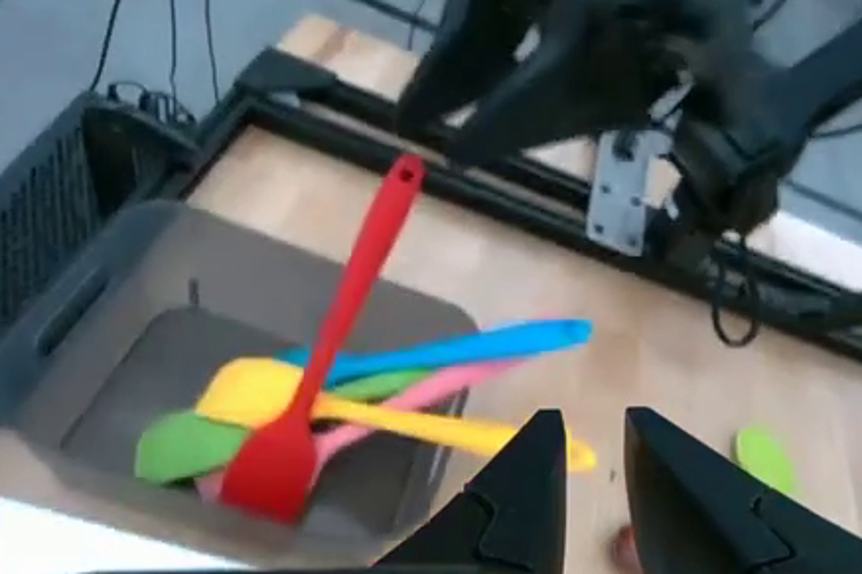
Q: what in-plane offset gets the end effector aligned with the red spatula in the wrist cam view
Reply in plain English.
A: To line the gripper up with the red spatula, it should move 137 millimeters left and 121 millimeters down.
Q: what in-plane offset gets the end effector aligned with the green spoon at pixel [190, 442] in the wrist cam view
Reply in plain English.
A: To line the gripper up with the green spoon at pixel [190, 442], it should move 184 millimeters left and 115 millimeters down.
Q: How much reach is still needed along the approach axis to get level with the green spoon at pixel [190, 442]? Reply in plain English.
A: The forward distance from the fingertips along the gripper's pointing direction to the green spoon at pixel [190, 442] is 186 millimeters.
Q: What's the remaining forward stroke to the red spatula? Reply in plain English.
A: The remaining forward travel before the fingers are even with the red spatula is 173 millimeters.
